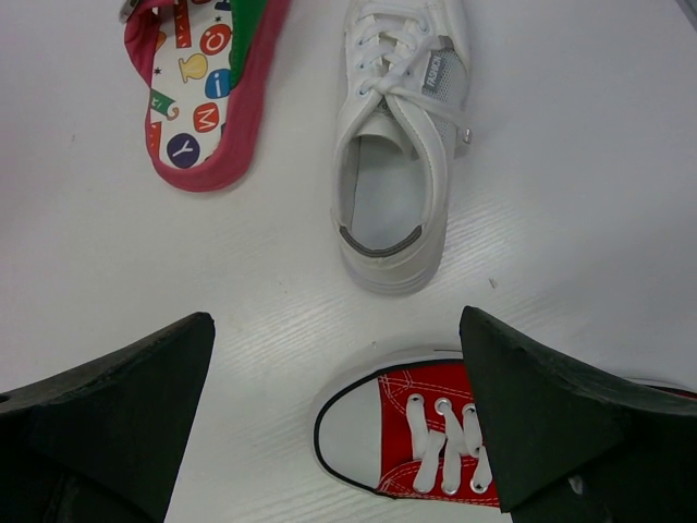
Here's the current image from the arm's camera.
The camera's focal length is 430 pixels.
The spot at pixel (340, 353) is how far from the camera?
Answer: Close to 30.7 cm.
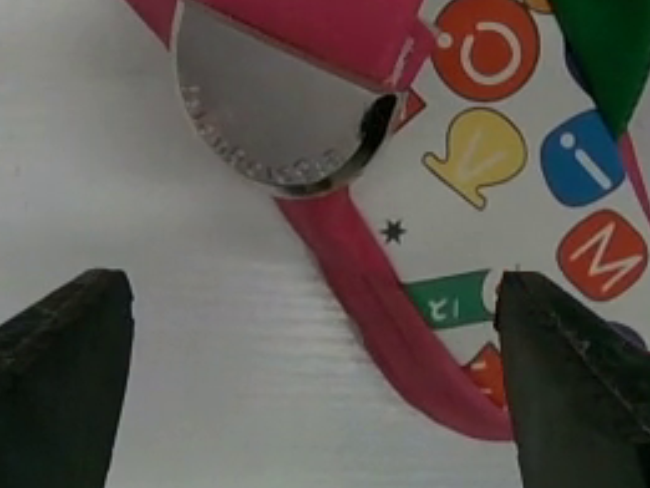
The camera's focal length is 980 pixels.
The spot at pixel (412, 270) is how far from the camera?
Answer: Close to 23.3 cm.
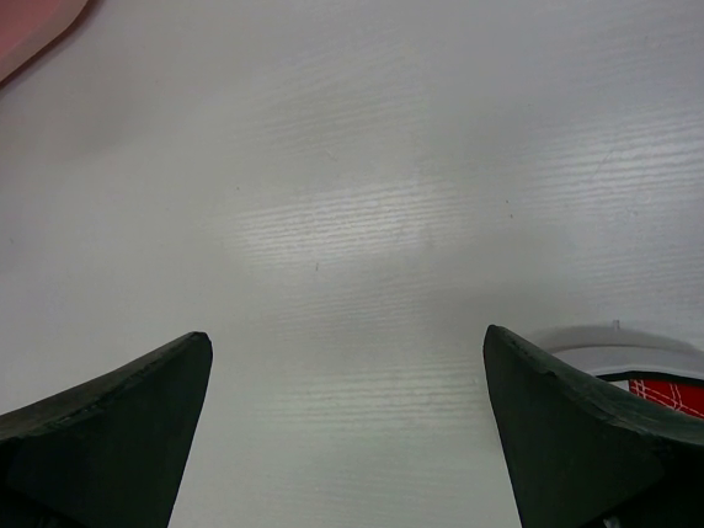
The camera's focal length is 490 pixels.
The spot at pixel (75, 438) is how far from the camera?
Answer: Close to 8.0 cm.
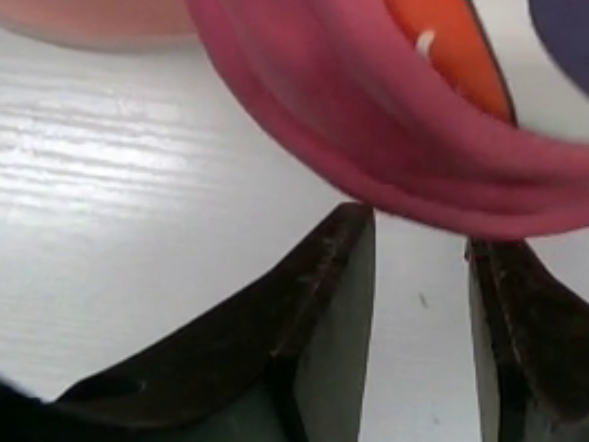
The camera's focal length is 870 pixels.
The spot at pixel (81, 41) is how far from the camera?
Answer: Close to 29.9 cm.
